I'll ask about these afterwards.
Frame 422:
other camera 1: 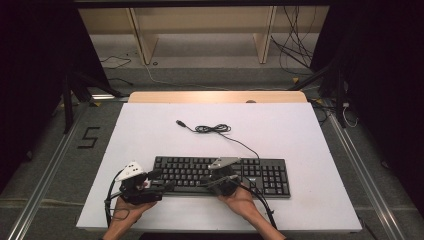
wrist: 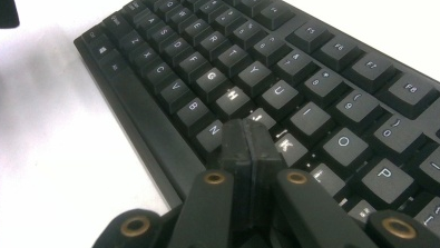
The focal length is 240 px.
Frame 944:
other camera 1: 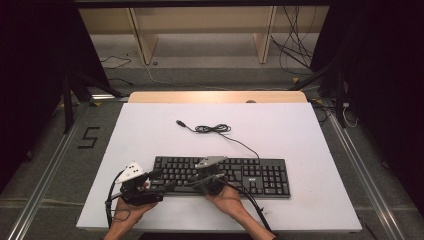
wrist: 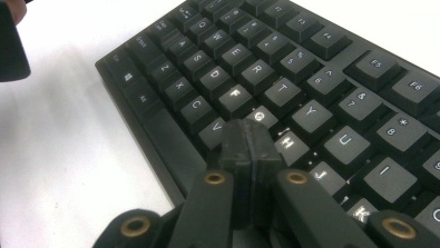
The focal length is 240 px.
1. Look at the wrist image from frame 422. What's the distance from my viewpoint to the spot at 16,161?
158 mm.
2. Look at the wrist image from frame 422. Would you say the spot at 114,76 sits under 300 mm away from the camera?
Yes.
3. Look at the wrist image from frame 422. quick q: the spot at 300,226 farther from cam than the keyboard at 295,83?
No.
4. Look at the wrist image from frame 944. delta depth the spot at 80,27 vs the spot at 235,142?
148 mm.
